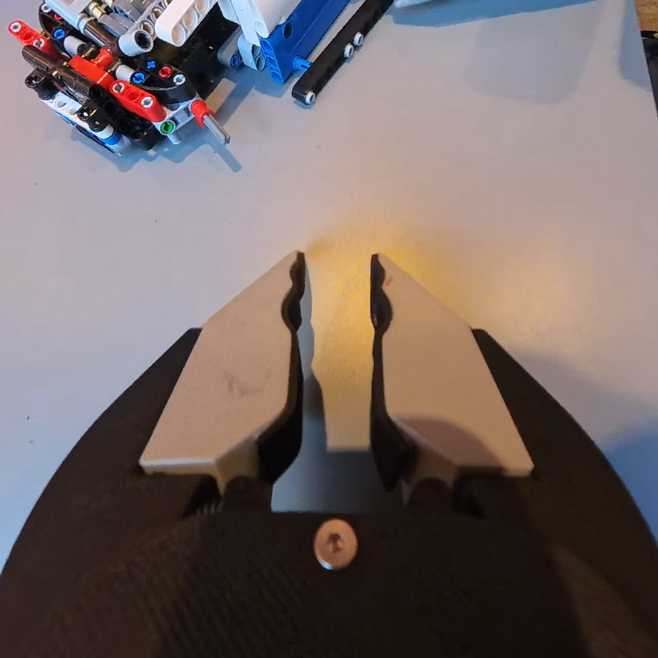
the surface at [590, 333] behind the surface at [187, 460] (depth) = 72 mm
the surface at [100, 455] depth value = 69 mm
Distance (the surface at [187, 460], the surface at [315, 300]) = 94 mm
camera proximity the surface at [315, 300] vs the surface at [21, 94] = The surface at [315, 300]
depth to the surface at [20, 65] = 183 mm
